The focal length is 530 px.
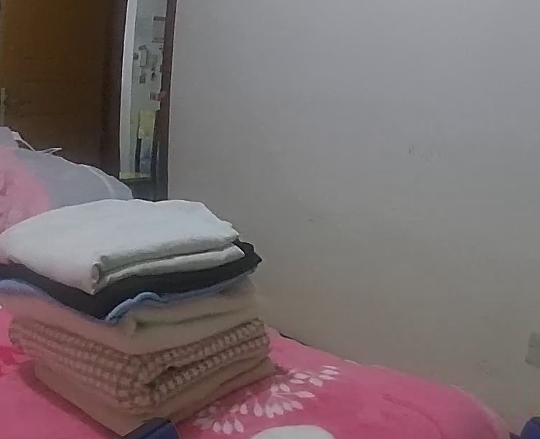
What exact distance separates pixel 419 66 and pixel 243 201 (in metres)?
0.84

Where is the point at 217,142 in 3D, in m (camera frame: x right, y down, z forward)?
(-0.201, -0.290, 2.007)

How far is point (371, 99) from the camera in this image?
1446 mm

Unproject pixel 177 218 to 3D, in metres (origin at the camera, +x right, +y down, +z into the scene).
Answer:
(-0.105, -0.003, 0.603)

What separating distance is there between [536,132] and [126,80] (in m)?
2.41

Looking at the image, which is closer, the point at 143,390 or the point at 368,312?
the point at 143,390

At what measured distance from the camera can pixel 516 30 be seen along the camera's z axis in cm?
110.7

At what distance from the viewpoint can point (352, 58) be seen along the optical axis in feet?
4.85

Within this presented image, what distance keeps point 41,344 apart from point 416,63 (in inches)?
44.20

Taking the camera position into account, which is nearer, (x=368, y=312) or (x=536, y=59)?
(x=536, y=59)

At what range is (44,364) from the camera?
601 mm

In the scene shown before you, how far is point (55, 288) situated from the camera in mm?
499

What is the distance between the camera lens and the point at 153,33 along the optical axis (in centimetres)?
282.7

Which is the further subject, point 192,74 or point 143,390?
point 192,74

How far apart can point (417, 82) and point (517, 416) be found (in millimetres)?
900

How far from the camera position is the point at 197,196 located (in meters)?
2.14

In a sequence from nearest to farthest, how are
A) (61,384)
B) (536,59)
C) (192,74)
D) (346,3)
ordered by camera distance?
(61,384) → (536,59) → (346,3) → (192,74)

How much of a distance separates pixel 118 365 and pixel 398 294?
42.19 inches

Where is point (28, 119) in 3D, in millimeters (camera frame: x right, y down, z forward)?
(-1141, -495, 2311)

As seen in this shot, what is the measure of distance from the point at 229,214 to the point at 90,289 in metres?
1.54

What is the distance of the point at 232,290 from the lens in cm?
58.5

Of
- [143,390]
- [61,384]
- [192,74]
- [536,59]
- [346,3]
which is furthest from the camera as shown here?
[192,74]

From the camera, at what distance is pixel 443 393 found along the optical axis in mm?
585
